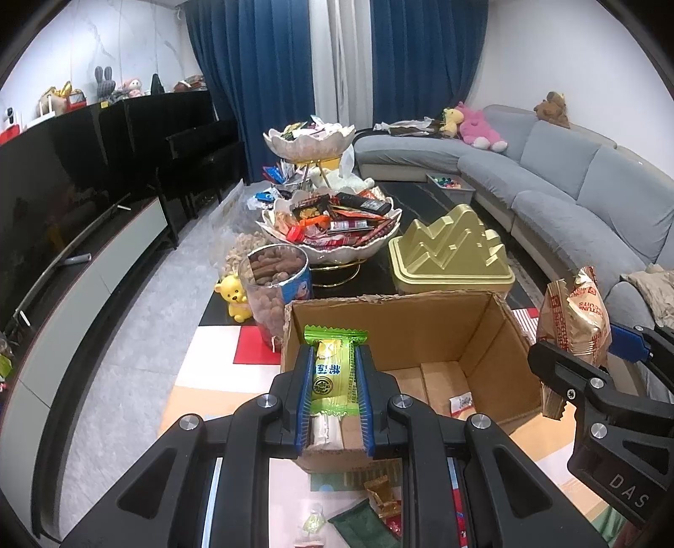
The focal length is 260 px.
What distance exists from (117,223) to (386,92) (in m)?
2.46

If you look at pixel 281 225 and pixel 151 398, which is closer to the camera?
pixel 281 225

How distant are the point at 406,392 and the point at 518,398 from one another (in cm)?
15.4

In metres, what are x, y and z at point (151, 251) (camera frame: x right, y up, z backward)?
(-1.080, 0.210, -1.241)

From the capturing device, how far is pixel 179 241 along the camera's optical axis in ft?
5.24

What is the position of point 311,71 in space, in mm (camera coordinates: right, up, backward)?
(-205, 1965, -1765)

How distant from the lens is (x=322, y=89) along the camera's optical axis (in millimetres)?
1891

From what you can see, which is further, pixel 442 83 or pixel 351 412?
pixel 442 83

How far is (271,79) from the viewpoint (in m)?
1.79

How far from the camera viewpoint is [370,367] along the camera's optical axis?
0.10m

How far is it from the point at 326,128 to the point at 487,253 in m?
0.37

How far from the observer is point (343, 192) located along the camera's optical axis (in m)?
0.61

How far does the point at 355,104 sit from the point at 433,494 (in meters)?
2.69

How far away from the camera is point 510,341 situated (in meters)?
0.23

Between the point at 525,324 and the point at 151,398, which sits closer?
the point at 525,324

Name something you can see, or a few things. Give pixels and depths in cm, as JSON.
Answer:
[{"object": "open cardboard box", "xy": [405, 333], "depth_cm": 29.3}, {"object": "thin green candy bar", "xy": [331, 371], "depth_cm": 11.2}, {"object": "dark coffee table", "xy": [379, 270], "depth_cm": 54.1}]

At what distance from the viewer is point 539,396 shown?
16.9 cm

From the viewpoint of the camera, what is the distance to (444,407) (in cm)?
29.4
